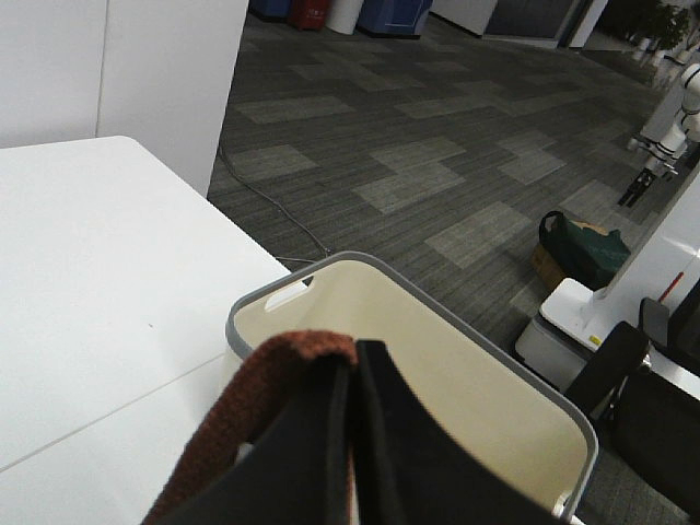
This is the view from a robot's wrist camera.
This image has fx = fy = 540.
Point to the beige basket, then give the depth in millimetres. x=470, y=373, 658 mm
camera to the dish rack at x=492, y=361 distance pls I don't see a dish rack.
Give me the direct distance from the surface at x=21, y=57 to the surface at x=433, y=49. roughly 5573 mm
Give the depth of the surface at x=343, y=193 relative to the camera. Roughly 2813 mm.
